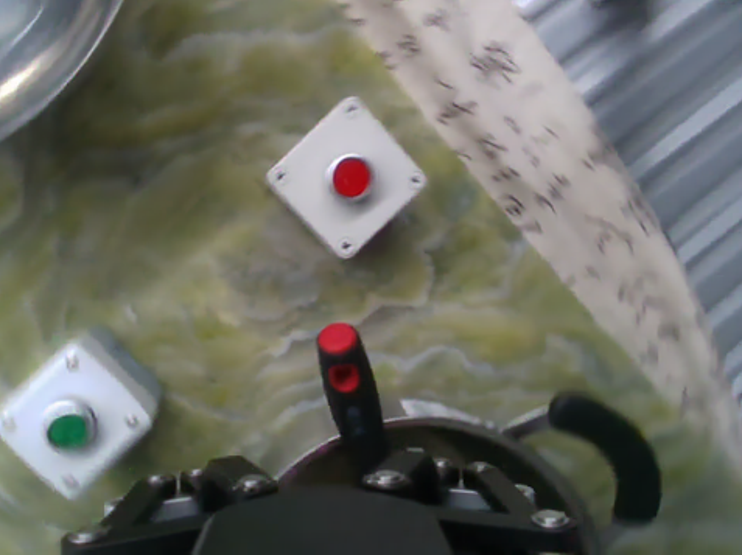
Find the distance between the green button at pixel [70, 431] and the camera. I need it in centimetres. Estimated at 42.5 cm.
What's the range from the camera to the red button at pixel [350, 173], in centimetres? The camera is 41.9 cm from the red button at pixel [350, 173].
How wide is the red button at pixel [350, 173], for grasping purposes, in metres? About 0.023 m, judging by the image.
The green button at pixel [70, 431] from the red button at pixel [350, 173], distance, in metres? Approximately 0.229 m.
